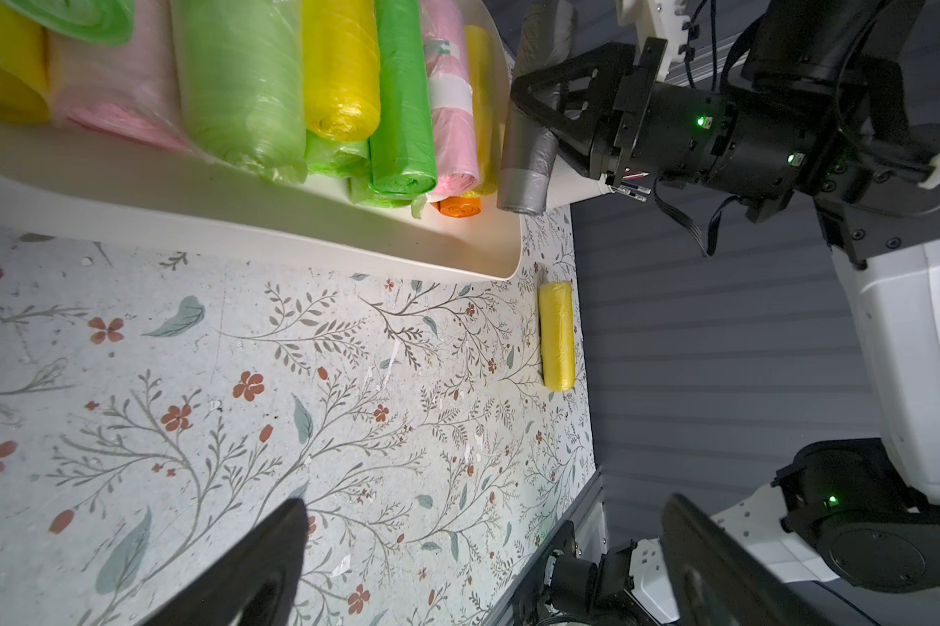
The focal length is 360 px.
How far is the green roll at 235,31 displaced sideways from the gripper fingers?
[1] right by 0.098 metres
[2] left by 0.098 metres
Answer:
[2]
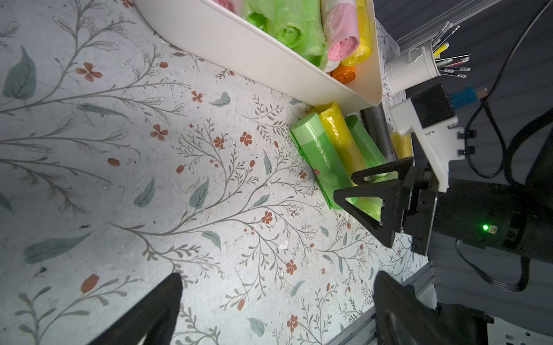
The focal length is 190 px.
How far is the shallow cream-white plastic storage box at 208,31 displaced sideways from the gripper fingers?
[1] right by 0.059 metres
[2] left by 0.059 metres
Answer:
[2]
